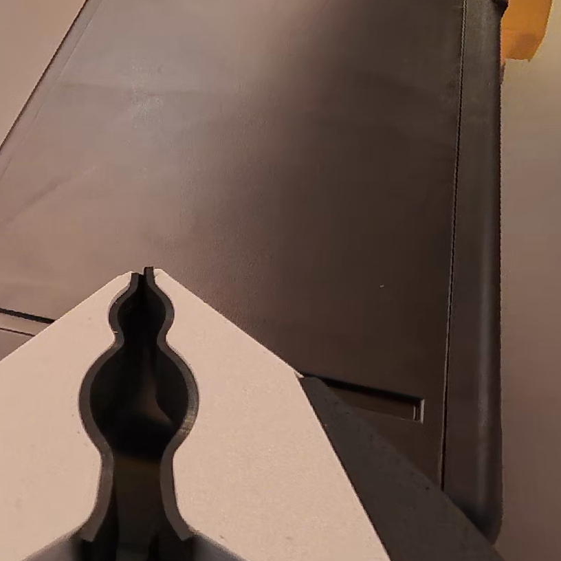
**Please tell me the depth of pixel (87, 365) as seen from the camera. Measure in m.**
0.093 meters

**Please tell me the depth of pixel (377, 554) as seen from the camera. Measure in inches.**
2.7 inches

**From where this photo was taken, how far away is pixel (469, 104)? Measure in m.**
0.203 meters

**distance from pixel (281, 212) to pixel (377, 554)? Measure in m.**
0.113 meters

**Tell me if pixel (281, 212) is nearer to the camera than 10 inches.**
yep

